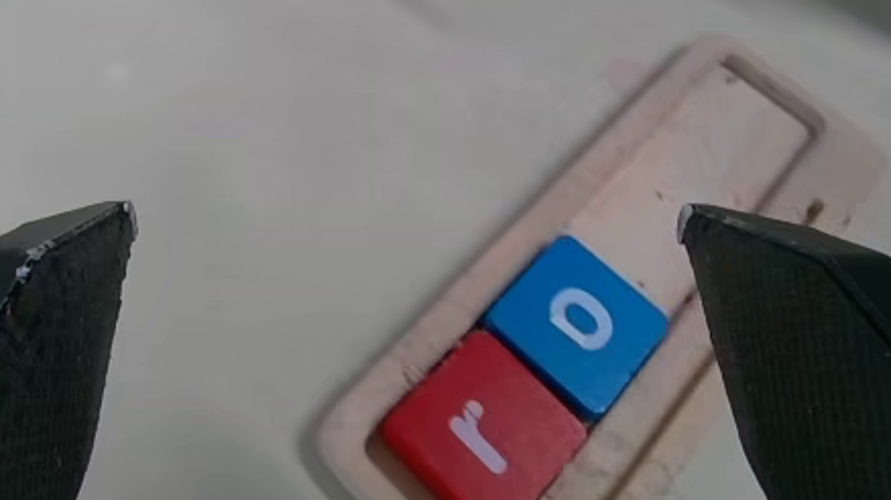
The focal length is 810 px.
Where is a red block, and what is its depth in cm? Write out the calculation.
Location: (483, 433)
Edge pixels: (427, 376), (540, 493)
Size in the image = sqrt((540 - 427)^2 + (493 - 376)^2) = 163 px
Actual size ≈ 3.1 cm
Depth = focal length * actual size / size in the image = 810 * 3.1 / 163 = 15.4 cm
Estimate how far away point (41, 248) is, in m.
0.08
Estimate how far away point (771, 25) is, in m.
0.23
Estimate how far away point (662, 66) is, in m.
0.22
